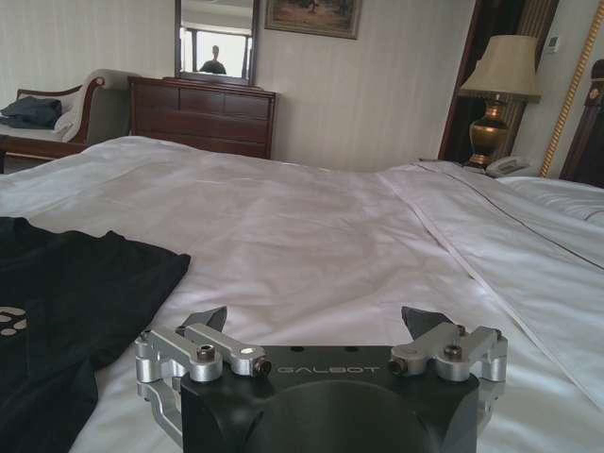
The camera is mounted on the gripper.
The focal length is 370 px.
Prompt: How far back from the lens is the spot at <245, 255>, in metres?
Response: 0.663

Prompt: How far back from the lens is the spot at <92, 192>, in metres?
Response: 0.846

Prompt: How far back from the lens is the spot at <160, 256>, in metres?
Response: 0.607

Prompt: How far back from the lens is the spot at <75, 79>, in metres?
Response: 3.340

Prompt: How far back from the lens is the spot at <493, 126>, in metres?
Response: 2.154

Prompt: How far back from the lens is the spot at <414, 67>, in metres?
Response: 3.279

